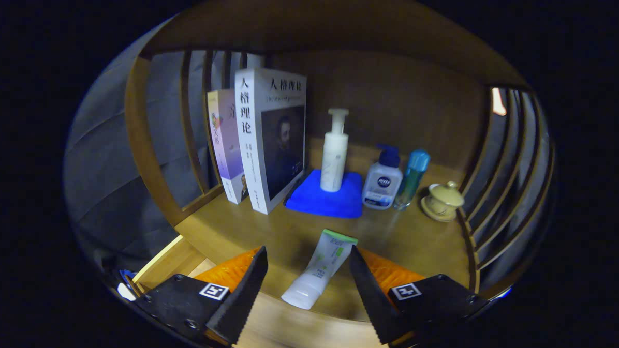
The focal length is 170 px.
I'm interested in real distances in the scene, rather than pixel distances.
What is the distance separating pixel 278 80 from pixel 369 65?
0.208m

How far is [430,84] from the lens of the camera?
0.769ft

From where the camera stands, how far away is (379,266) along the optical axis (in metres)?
0.096

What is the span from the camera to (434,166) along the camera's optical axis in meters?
0.316

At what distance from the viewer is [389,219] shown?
0.283 meters

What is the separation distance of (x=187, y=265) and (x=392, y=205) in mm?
467

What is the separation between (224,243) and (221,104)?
0.254 m

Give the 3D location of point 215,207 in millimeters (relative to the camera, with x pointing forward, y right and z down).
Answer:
(307, -197, 76)

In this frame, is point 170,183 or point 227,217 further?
point 170,183

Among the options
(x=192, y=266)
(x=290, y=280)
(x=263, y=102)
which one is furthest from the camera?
(x=192, y=266)

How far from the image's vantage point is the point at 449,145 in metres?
0.277

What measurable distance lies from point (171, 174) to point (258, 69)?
0.769 m

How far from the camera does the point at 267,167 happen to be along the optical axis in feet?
0.877

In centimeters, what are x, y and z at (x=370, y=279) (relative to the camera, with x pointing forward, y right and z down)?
(8.0, 3.8, 7.4)

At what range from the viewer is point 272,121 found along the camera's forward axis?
247 millimetres

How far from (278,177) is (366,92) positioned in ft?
0.897

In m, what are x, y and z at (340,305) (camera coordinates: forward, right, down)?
(0.141, 0.037, 0.182)

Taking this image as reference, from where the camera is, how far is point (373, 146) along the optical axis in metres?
0.364

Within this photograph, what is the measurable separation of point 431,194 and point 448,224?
91 millimetres

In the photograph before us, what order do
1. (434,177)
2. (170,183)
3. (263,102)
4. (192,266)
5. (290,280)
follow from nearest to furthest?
(290,280)
(263,102)
(192,266)
(434,177)
(170,183)

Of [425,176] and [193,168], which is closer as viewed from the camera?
[193,168]

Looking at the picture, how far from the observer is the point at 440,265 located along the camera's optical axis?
0.170m
